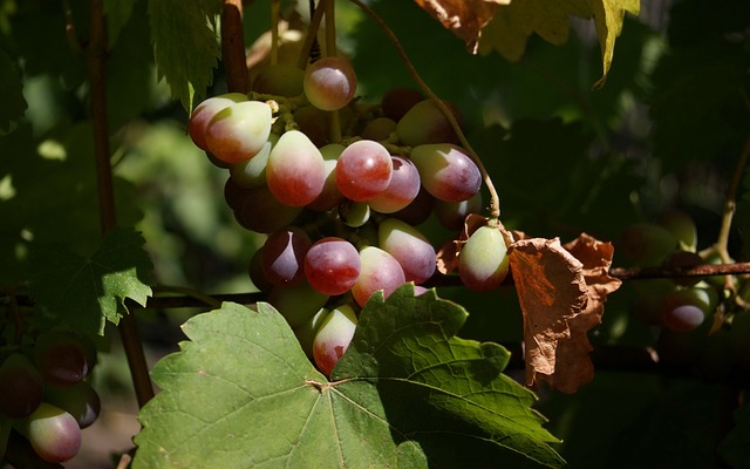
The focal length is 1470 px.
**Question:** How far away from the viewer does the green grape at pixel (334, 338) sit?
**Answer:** 47.6 cm or so.

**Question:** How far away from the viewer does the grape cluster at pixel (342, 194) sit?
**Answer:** 47.6 cm or so.

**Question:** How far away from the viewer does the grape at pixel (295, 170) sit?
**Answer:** 46.6 cm or so.

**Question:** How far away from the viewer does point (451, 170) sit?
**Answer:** 48.5 cm or so.

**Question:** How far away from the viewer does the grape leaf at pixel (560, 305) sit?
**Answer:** 47.4 cm or so.

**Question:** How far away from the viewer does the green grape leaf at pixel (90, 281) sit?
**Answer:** 50.3 cm or so.

